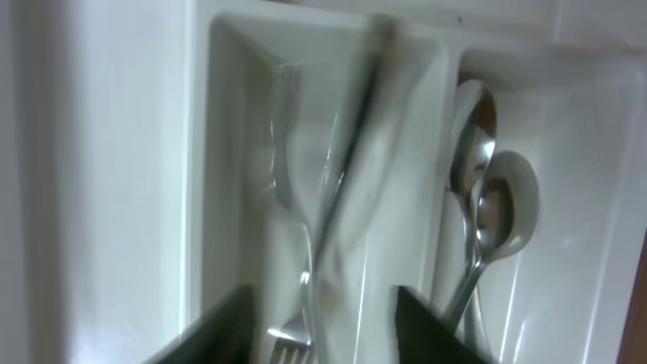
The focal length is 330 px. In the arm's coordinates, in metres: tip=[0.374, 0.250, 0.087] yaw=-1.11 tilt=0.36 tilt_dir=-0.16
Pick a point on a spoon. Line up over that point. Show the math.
Spoon: pixel (509, 200)
Where the gripper would land: (285, 219)
Gap right in the picture ≈ 0.137 m
Gap up in the picture ≈ 0.008 m
Picture right, in the arm's axes = (cos(yaw), sin(yaw)) = (cos(-1.11), sin(-1.11)) = (0.445, -0.896)
Picture up, in the arm's axes = (-sin(yaw), cos(yaw)) = (0.896, 0.445)
Move = gap right × picture right + gap up × picture up = 0.137 × (0.445, -0.896) + 0.008 × (0.896, 0.445) = (0.068, -0.119) m
Target = tip + move = (0.374, 0.250) + (0.068, -0.119) = (0.442, 0.131) m
Length of the move = √(0.068² + (-0.119)²) = 0.137 m
Lined up to begin with (within 0.02 m)? 0.137 ≥ 0.02, so no
